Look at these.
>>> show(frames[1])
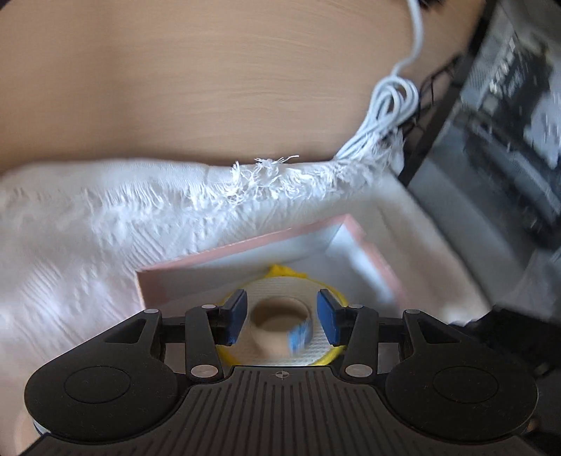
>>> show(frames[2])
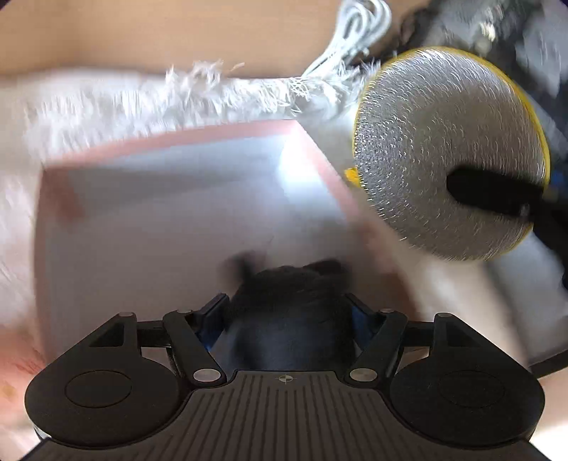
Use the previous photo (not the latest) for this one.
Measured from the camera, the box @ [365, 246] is 9.3 inches away.
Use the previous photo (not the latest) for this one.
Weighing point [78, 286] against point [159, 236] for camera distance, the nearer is point [78, 286].
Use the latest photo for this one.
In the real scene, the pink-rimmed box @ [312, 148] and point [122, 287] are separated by 6.9 inches, point to point.
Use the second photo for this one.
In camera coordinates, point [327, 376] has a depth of 2.4 inches.
